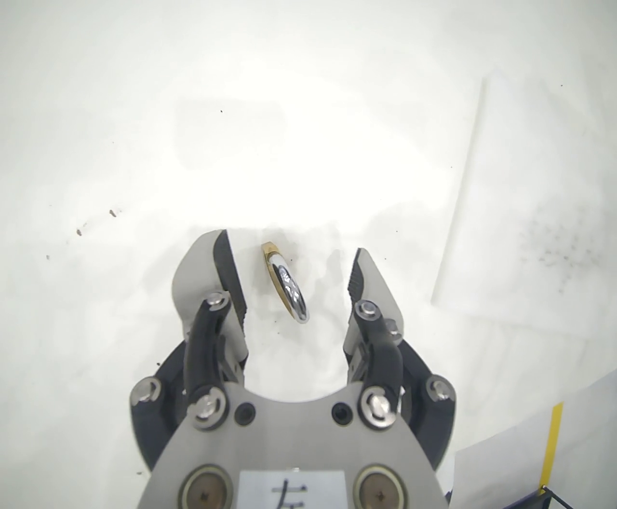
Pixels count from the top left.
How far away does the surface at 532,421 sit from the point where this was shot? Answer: Approx. 0.237 m.
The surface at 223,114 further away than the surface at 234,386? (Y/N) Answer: Y.
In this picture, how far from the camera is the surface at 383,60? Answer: Approx. 0.161 m.
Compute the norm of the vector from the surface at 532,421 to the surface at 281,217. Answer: Approx. 0.364 m.
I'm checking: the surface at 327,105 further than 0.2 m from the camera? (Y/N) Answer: N.
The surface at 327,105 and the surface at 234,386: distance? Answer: Approx. 0.172 m.
